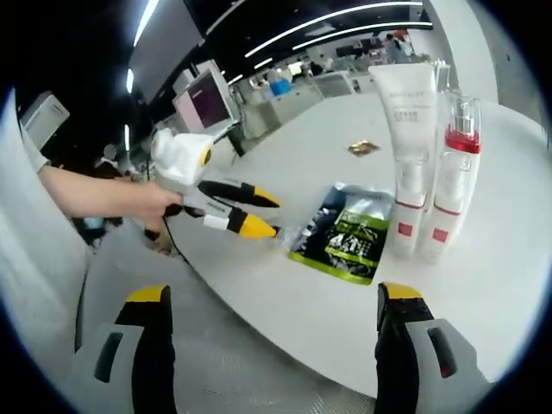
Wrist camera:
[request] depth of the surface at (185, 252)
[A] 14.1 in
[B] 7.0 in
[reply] A
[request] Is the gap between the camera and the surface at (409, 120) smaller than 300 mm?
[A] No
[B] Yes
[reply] B
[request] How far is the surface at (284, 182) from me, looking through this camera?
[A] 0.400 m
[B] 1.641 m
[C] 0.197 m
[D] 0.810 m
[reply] A
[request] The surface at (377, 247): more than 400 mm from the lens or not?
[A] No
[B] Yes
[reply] A
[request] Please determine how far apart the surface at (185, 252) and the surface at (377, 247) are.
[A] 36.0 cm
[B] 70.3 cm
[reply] A
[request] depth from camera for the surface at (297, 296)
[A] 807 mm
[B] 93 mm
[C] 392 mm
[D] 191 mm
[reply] D
